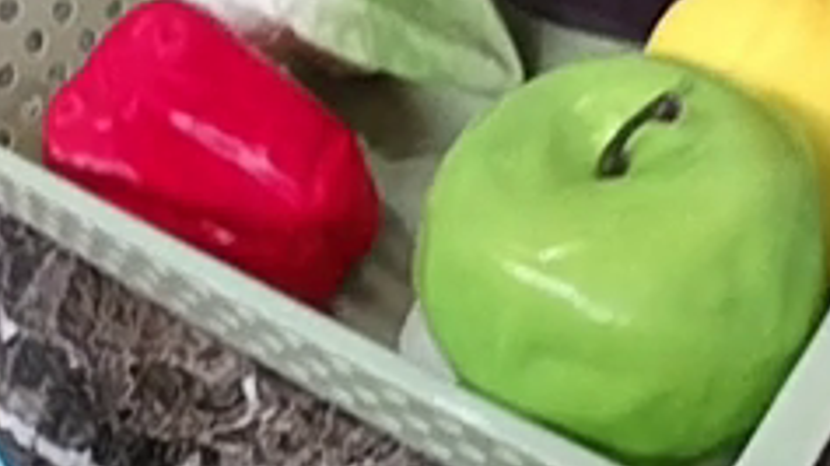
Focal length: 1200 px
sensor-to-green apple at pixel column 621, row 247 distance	18.9 centimeters
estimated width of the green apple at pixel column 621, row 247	7.0 centimeters
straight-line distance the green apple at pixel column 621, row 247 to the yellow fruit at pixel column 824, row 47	8.3 centimeters
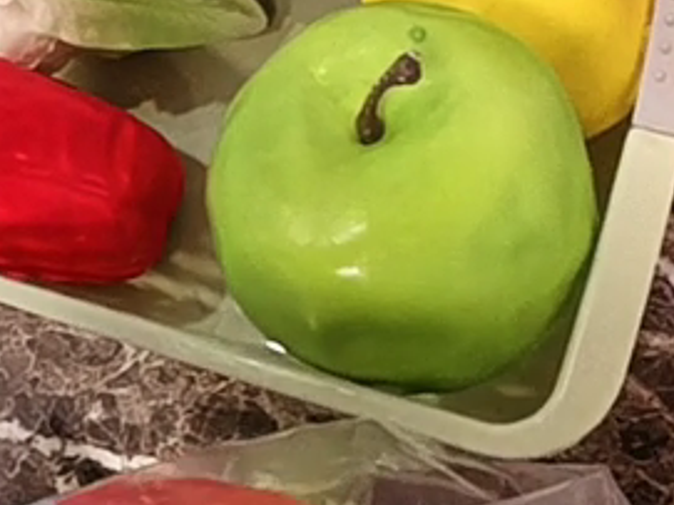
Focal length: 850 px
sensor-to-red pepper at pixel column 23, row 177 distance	23.0 centimeters
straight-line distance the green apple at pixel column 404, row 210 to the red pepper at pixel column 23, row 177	13.4 centimeters
